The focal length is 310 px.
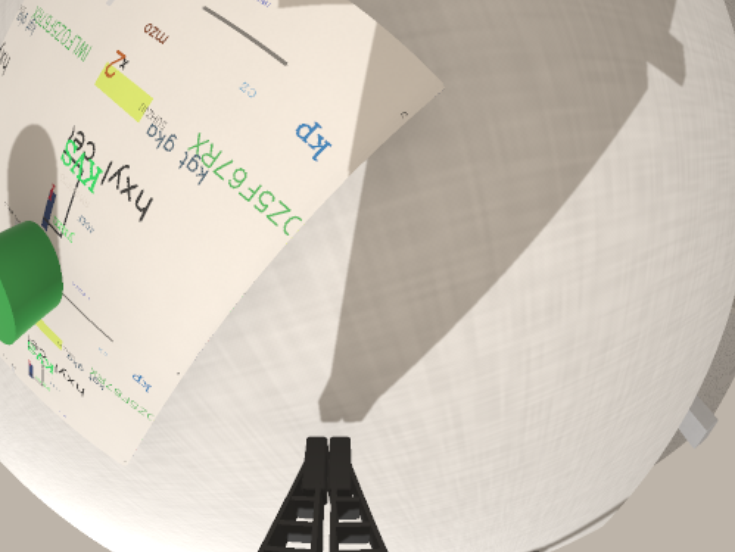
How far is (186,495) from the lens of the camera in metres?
0.14

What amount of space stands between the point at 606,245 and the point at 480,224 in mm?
54

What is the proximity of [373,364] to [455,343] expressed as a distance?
29mm

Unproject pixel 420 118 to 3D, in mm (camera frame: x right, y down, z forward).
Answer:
(14, -41, 73)

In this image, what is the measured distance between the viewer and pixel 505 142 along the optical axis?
7.5cm

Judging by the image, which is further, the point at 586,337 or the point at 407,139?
the point at 586,337

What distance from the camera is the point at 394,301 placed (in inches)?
3.65

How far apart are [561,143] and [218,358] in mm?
134

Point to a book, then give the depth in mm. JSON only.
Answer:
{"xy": [167, 156], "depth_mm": 58}

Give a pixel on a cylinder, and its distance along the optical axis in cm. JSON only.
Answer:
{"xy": [28, 280], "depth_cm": 5.0}

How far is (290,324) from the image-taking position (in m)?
0.09

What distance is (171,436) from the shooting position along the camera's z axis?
0.12m

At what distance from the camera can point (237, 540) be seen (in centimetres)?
17.6

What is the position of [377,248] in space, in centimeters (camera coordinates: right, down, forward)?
(0.3, -0.8, 8.6)

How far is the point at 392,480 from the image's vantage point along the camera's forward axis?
0.438 ft

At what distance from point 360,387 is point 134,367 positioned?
81mm

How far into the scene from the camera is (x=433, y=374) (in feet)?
0.34

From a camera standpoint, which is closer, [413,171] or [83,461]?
[413,171]

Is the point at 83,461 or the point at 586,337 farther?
the point at 83,461
